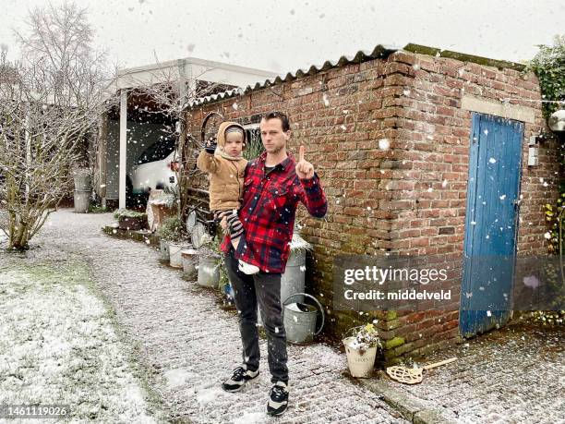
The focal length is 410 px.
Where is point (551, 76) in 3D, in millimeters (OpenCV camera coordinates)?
(3256, -1642, 4957)

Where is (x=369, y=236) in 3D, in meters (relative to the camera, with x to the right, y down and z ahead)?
(0.83, 0.24, 3.91)

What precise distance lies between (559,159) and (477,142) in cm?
184

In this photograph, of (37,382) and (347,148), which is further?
(347,148)

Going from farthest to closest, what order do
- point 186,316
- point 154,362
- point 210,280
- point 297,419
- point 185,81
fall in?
point 185,81
point 210,280
point 186,316
point 154,362
point 297,419

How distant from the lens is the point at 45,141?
291 inches

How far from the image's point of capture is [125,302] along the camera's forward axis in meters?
5.37

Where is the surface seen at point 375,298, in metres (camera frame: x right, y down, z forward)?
(0.89, 0.83, 3.93)

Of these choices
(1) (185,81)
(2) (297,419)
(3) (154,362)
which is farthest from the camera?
(1) (185,81)

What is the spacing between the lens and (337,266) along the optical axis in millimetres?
4336

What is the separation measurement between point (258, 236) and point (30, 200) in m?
5.97

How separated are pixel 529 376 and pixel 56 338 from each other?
4.53 metres

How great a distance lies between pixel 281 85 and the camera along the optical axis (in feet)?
17.5

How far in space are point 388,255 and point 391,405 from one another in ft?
4.10

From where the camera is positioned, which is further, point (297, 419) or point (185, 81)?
point (185, 81)

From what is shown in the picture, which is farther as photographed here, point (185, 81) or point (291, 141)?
point (185, 81)

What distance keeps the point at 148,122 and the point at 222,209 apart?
45.7 feet

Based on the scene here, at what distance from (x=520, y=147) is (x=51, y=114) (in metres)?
7.49

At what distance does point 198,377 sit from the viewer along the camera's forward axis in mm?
3506

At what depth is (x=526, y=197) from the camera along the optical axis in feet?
16.6

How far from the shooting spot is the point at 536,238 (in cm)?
527

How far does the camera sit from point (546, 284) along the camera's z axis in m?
5.37

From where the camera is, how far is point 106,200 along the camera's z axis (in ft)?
46.9
